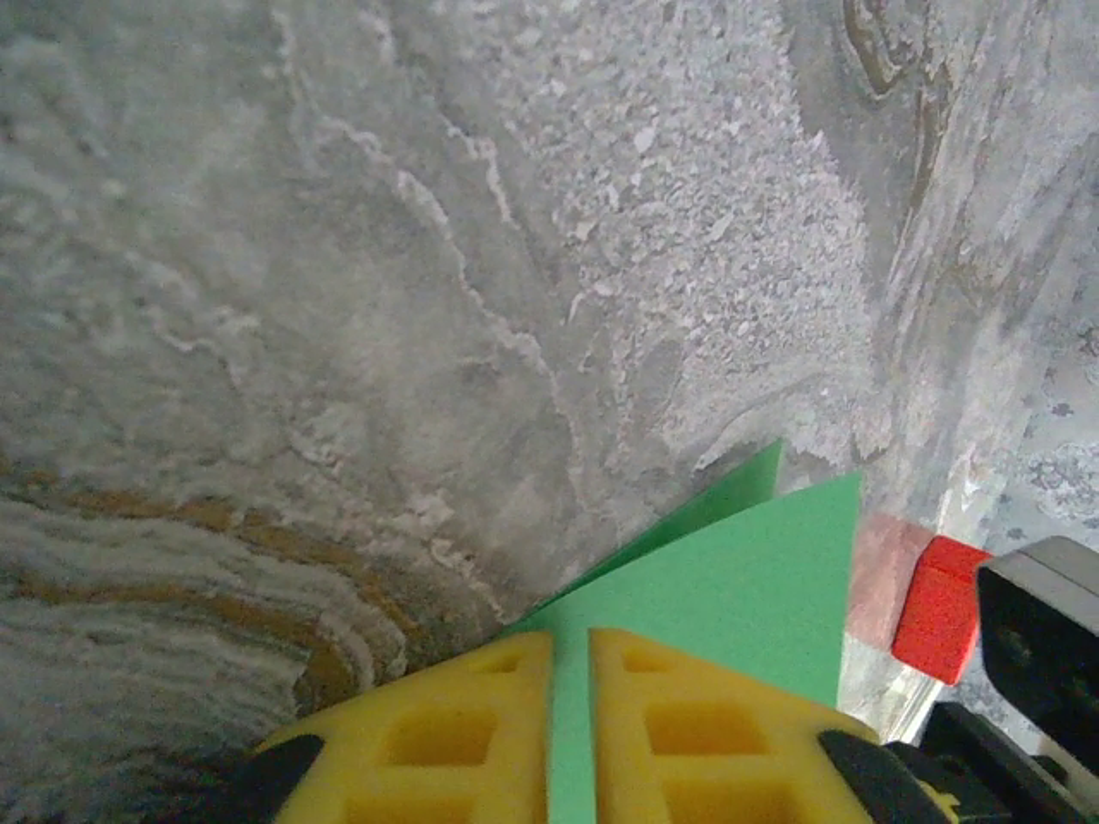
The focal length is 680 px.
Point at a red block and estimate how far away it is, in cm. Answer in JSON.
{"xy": [936, 634], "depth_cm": 31.4}
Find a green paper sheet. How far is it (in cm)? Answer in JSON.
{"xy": [746, 593], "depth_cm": 12.4}
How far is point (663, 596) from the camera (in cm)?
10.9
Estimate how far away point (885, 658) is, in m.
0.326
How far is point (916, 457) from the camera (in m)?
0.238
